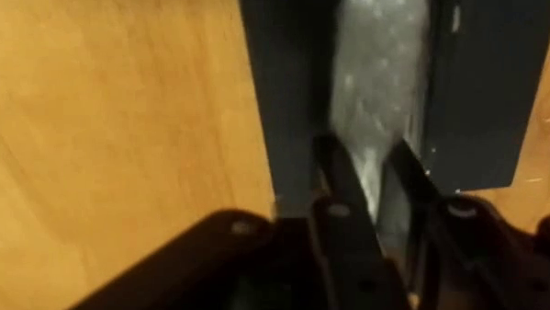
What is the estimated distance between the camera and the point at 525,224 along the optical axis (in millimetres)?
331

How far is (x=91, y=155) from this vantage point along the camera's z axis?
0.280m

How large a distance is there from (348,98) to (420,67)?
0.018 metres

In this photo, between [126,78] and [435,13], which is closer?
[435,13]

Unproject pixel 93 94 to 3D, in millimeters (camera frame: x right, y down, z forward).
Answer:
(-69, -23, 250)

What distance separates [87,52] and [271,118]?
0.093 metres

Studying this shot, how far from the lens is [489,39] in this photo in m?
0.152

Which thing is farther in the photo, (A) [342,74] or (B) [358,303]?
(A) [342,74]

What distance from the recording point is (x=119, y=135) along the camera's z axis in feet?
0.888

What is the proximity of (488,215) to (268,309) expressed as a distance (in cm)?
4.5

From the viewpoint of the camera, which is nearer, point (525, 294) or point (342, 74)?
point (525, 294)

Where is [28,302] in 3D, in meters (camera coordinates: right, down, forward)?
(-0.143, 0.085, 0.390)

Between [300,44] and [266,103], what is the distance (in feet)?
0.071

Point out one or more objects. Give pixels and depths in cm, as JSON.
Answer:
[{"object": "bar", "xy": [282, 6], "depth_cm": 14.3}]

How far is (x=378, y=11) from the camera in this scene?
14.2 centimetres

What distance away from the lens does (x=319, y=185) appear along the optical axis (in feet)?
0.501

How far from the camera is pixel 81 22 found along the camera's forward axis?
0.222 metres

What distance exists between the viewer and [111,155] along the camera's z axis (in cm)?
28.1
